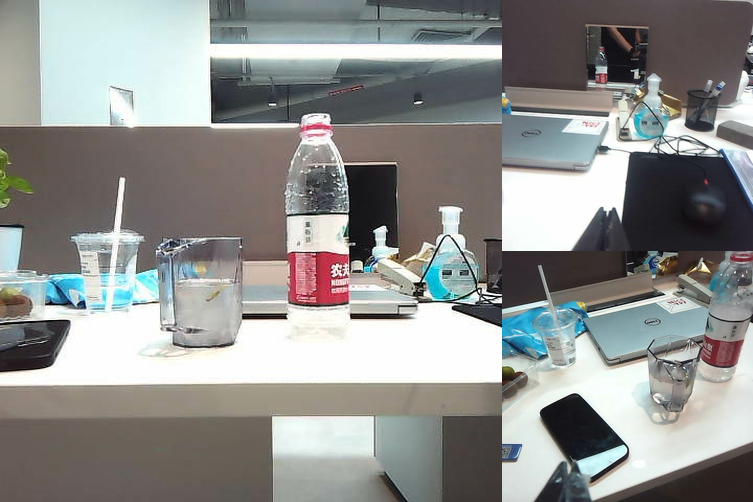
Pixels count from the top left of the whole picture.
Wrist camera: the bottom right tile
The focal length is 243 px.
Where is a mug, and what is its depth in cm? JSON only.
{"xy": [672, 373], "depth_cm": 35.0}
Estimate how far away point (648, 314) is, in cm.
66.4
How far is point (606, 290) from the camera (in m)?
0.838
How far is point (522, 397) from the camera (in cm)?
48.2
